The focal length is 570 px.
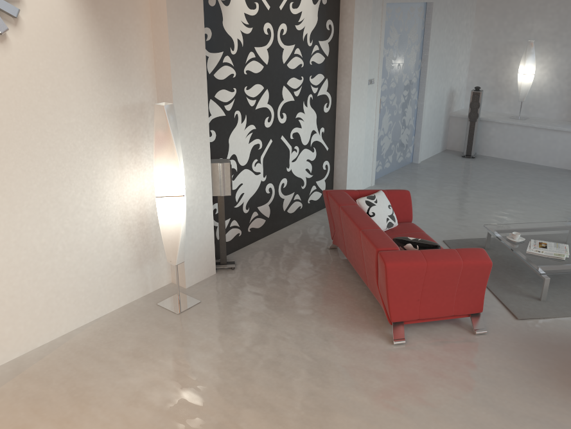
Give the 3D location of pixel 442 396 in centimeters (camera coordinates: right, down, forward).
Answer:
(109, 126, 393)

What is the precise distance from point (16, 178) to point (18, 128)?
352 millimetres

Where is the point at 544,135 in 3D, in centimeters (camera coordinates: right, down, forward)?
(416, -127, 918)

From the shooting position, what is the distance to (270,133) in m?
6.16

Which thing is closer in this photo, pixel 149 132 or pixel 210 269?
pixel 149 132

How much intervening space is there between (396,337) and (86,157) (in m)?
2.82

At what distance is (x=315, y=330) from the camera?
4.70 meters

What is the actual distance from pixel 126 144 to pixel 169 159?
17.8 inches

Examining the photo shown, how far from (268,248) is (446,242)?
6.51 feet

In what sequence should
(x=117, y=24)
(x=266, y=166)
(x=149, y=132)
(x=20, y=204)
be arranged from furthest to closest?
(x=266, y=166) → (x=149, y=132) → (x=117, y=24) → (x=20, y=204)

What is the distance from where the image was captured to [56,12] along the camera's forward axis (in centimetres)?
399

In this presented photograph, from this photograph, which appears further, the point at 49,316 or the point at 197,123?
the point at 197,123

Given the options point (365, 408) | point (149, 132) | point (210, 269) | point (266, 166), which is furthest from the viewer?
point (266, 166)

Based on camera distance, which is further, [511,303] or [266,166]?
[266,166]

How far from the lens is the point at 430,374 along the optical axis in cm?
415

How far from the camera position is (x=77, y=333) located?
15.2 ft

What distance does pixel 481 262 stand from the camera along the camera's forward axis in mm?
4477

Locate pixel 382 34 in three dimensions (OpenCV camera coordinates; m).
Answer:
(1.27, -2.36, 7.53)

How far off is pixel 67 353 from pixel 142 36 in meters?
2.56

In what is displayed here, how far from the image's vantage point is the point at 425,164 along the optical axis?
934cm

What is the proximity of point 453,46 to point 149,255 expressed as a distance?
666cm

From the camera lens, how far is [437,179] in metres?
8.57

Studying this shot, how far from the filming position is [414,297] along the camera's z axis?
451 cm
